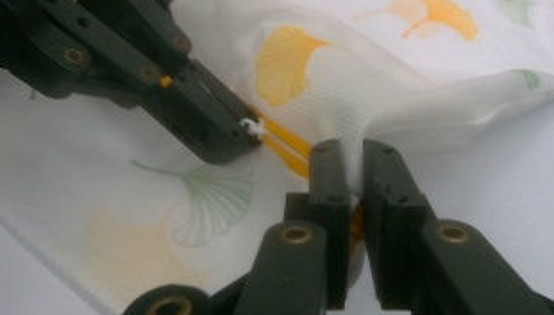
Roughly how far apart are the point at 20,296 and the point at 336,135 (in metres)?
0.129

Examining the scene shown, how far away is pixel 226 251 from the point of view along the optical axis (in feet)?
0.536

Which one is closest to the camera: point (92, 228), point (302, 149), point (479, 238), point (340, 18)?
point (479, 238)

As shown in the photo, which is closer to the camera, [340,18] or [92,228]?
[92,228]

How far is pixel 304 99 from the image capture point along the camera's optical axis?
0.137 meters

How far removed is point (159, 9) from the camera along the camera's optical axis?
0.515ft

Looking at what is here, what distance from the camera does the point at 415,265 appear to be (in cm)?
7.2

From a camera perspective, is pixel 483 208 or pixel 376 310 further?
pixel 483 208

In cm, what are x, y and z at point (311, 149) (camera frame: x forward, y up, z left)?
(10.5, 0.2, -1.0)

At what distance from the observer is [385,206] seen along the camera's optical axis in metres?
0.076

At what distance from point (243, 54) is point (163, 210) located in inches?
2.93

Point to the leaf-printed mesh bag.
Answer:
(435, 38)

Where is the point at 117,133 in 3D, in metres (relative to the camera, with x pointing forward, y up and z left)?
(0.192, 0.012, 0.075)

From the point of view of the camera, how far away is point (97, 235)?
0.165 metres

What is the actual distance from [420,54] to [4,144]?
231 millimetres

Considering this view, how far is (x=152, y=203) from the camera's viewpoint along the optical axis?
0.569ft

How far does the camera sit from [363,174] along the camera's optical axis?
0.097 meters

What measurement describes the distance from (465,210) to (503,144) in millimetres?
54
